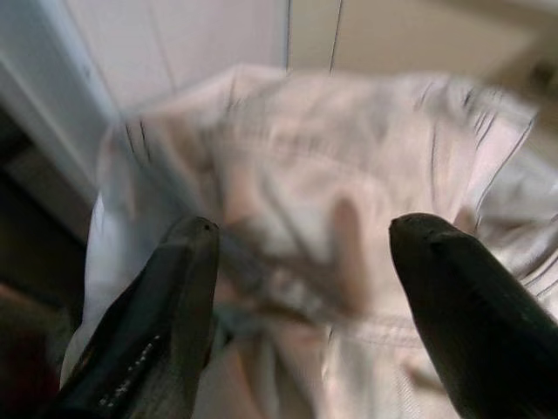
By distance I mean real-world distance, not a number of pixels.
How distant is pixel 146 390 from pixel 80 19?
228 millimetres

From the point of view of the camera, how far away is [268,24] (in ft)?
1.113

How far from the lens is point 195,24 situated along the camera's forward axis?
274 mm

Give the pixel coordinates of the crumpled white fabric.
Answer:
(348, 175)

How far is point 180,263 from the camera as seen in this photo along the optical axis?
0.238 ft

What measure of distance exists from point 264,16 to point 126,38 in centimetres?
14.4

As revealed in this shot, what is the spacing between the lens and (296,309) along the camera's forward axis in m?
0.123

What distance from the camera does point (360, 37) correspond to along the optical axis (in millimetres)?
350

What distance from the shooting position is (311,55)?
40.3 cm

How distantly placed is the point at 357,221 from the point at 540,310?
0.066 metres

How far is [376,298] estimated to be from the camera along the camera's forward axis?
119 millimetres

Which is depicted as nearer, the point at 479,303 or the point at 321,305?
the point at 479,303

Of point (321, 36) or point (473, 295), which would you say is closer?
point (473, 295)

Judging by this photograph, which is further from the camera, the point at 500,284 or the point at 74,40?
the point at 74,40

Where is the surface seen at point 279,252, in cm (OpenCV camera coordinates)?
(0.1, 1.7, 12.5)

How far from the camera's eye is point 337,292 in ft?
0.398

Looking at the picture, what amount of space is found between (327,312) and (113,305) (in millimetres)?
75

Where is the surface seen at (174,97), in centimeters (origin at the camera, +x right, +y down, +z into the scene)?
(-8.7, -9.2, 29.9)
